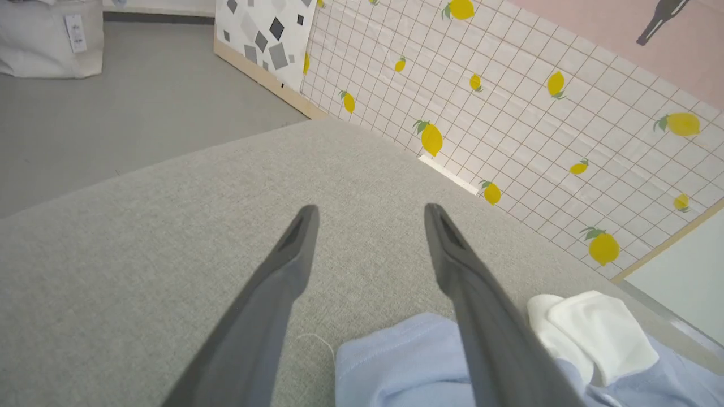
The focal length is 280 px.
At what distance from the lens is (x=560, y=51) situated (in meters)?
0.66

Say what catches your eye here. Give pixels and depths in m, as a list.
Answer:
- white collar (593, 327): 0.214 m

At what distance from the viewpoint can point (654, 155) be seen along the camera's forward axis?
63.7cm

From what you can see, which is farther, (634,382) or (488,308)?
(634,382)

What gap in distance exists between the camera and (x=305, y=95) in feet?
3.71

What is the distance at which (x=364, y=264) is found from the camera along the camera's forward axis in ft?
0.78

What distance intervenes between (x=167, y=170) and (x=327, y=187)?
15.8 centimetres

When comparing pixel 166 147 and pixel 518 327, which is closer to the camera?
pixel 518 327

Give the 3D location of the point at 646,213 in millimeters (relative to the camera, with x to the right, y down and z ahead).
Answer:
(747, 56, 687)

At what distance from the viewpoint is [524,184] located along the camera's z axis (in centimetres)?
82.3

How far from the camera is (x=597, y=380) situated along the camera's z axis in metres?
0.20

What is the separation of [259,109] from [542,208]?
107.3 cm

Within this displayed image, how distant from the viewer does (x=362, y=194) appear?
31.7 centimetres

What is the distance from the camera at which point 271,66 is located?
1.16 meters

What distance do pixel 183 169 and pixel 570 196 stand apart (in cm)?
92.2

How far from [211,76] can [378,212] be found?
4.043 ft

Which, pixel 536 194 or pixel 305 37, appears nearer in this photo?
pixel 536 194

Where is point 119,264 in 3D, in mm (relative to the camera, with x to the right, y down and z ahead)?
(-163, 49, 182)
